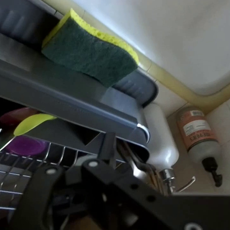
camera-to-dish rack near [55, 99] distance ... 11.6in.
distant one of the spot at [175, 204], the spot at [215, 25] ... The spot at [215, 25].
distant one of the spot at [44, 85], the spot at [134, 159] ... The spot at [134, 159].
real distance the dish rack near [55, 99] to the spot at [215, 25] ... 17.5in.
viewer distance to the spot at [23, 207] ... 3.5in.
